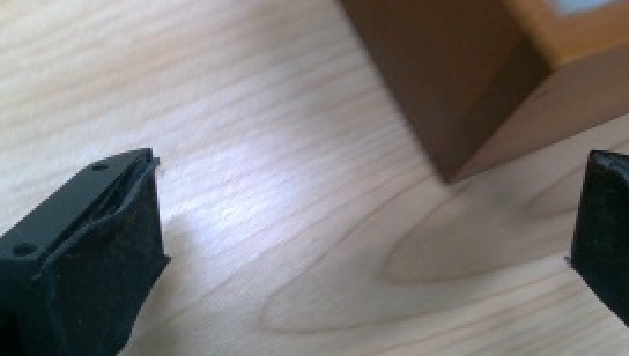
How far is point <84, 246> from point <338, 179>? [centimeters] Roughly is fine.
6 centimeters.

quick q: point <248, 340> under 6.7 centimeters from the cam?
No.

What's the camera's distance to point <361, 38>? [centimeters] Roughly is fine.
13 centimeters.

Give me the direct distance from point <306, 246> to point <364, 95>. [centimeters] Roughly is fine.
4 centimeters.

Point <306, 246> is how far from the camera? [centimeters] Roughly is fine.
11 centimeters.

Is point <364, 95> nearer the camera than point <84, 246>, or is it the reverse?
Point <84, 246>.

